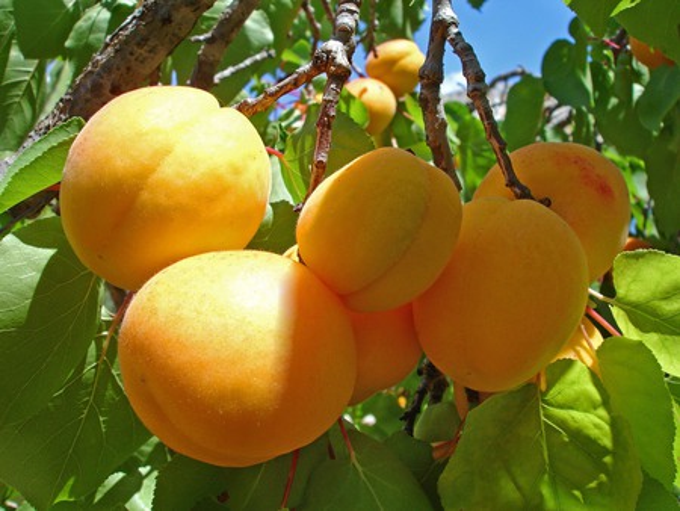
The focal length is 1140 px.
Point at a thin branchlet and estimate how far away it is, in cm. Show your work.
Location: (484, 105)
Opposite edges: (443, 0), (520, 197)
Span in the image = sqrt((520 - 443)^2 + (197 - 0)^2) = 212 px
True span: about 5.3 cm
Depth = focal length * true span / span in the image = 1140 * 5.3 / 212 = 28.5 cm
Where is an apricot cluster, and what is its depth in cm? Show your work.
Location: (330, 286)
Opposite edges: (85, 263), (593, 277)
Span in the image = sqrt((593 - 85)^2 + (277 - 263)^2) = 508 px
True span: about 11.3 cm
Depth = focal length * true span / span in the image = 1140 * 11.3 / 508 = 25.4 cm
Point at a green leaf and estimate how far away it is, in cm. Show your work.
Location: (620, 109)
Opposite edges: (600, 64), (632, 154)
Span in the image = sqrt((632 - 600)^2 + (154 - 64)^2) = 96 px
True span: about 4.6 cm
Depth = focal length * true span / span in the image = 1140 * 4.6 / 96 = 54.6 cm
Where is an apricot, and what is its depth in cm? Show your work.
Location: (236, 356)
Opposite edges: (118, 349), (354, 362)
Span in the image = sqrt((354 - 118)^2 + (362 - 349)^2) = 236 px
True span: about 4.9 cm
Depth = focal length * true span / span in the image = 1140 * 4.9 / 236 = 23.7 cm
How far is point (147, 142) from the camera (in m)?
0.252
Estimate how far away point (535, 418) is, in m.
0.272
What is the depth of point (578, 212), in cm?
28.3
